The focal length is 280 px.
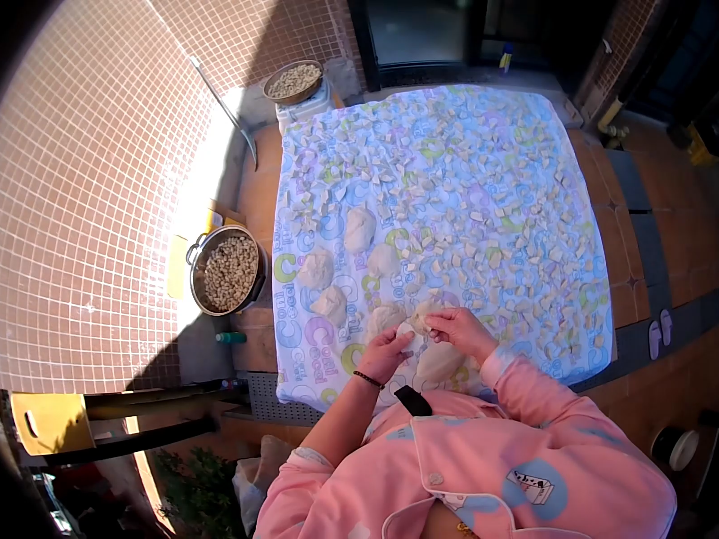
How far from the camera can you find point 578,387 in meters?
0.968

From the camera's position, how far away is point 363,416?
0.408 metres

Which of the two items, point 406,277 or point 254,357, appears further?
point 254,357

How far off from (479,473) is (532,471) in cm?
5.4

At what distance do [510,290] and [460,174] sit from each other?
31.8cm

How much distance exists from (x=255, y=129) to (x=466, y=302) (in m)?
1.965

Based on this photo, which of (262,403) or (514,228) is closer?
(514,228)

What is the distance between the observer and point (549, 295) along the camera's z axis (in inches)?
21.11

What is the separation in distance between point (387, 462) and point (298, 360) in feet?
1.413

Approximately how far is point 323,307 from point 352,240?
175mm

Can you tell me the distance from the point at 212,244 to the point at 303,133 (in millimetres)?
580

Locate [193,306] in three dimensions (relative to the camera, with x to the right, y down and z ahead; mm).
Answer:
(-803, 173, 1148)

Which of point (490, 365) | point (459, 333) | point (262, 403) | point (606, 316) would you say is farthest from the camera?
point (262, 403)

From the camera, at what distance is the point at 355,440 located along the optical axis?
38.7 centimetres

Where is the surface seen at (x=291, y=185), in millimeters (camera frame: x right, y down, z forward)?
(-200, -242, 764)

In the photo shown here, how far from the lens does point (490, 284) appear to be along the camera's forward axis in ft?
1.898

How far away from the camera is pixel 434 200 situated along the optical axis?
25.38 inches

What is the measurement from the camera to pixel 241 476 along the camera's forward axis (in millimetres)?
779

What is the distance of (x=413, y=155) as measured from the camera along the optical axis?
0.693 meters

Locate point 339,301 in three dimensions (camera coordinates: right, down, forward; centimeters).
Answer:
(-4.6, 7.3, 64.0)

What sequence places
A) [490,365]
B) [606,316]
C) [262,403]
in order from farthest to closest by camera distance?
1. [262,403]
2. [606,316]
3. [490,365]

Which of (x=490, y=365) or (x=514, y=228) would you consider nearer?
(x=490, y=365)

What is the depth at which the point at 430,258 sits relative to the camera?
619 millimetres
